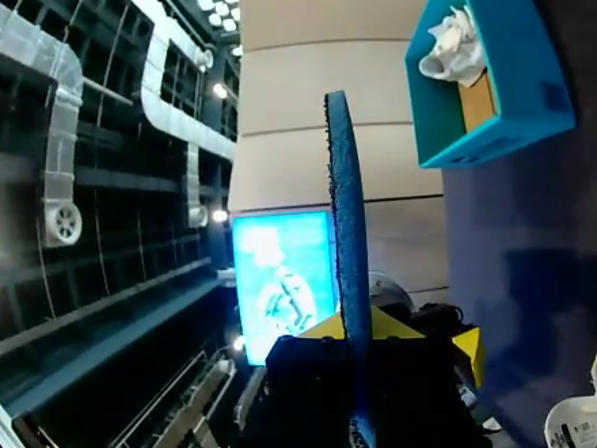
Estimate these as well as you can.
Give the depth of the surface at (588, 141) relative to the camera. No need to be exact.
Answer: It's roughly 0.2m from the lens.
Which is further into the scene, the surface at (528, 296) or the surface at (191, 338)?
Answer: The surface at (191, 338) lies farther out.
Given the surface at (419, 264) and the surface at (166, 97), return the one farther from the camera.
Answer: The surface at (166, 97) is further.
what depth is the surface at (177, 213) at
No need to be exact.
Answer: I'd estimate 5.5m.
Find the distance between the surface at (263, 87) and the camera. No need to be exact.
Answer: I'd say 2.2m.
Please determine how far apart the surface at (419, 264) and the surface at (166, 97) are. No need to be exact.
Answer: About 5.0m, straight-line.
